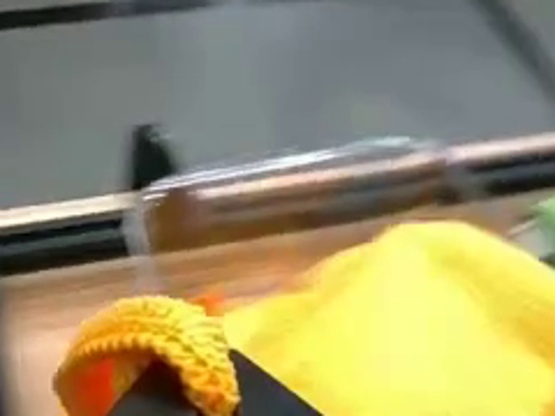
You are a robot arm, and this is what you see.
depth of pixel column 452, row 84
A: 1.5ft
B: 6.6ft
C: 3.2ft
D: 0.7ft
B: 6.6ft
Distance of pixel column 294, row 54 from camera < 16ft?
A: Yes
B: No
A: Yes
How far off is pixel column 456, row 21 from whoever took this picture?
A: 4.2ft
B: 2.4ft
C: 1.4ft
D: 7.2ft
D: 7.2ft
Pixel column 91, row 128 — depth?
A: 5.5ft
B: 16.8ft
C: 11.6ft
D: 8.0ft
A: 5.5ft
